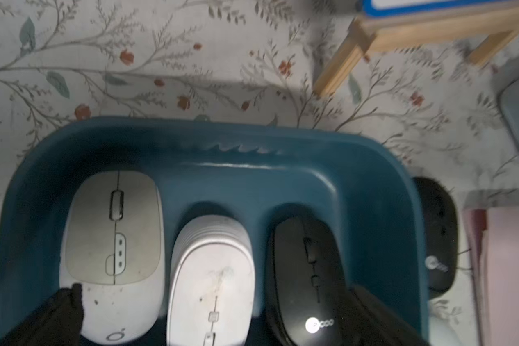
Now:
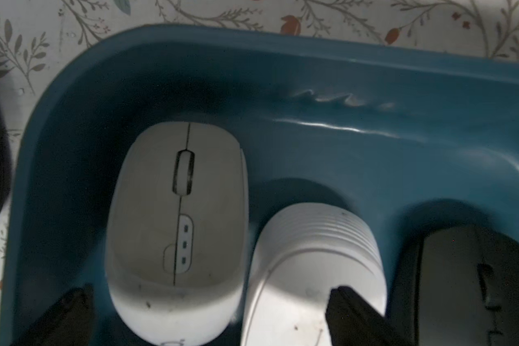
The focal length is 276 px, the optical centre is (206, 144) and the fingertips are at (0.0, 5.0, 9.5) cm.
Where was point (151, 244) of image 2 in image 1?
[96, 257]
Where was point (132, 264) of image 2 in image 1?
[82, 274]
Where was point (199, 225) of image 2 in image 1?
[129, 239]
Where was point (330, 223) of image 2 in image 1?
[217, 225]
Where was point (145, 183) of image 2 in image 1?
[89, 215]
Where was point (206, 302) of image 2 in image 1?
[138, 292]
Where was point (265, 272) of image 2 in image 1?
[178, 265]
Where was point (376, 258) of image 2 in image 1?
[247, 243]
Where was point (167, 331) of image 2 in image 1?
[112, 322]
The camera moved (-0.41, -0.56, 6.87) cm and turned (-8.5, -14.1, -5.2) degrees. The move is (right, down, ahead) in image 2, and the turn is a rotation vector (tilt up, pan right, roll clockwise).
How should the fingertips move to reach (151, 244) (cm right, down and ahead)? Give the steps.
Match in image 1: (96, 257)
Lens distortion: small, but non-square pixels can throw off triangulation
Depth ≈ 11.3 cm
Right of the camera ≈ -2.2 cm
Down from the camera ≈ 3.8 cm
Offset = (right, down, depth) - fingertips = (-2.2, 3.8, 11.3) - (0.0, 5.0, 9.5) = (-2.2, -1.2, 1.8) cm
Between the fingers? no
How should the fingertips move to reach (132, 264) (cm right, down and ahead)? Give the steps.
Match in image 1: (82, 274)
Lens distortion: small
Corrected for the turn = (82, 274) rotated by (8.5, 14.1, 5.2) degrees = (153, 212)
Disparity in y = 212 - 264 = -52 px
Pixels from centre = 212 - 144 = 68 px
Depth = (focal length · move down - pixels from centre · move ahead) / disparity = (276 · (-0.56) - 68 · 6.87) / (-52) = (-154.56 - 467.16) / (-52) = -621.72 / (-52) = 12.0 cm
Right of the camera ≈ -3.2 cm
Down from the camera ≈ 4.9 cm
Offset = (right, down, depth) - fingertips = (-3.2, 4.9, 12.0) - (0.0, 5.0, 9.5) = (-3.2, -0.1, 2.5) cm
Between the fingers? no
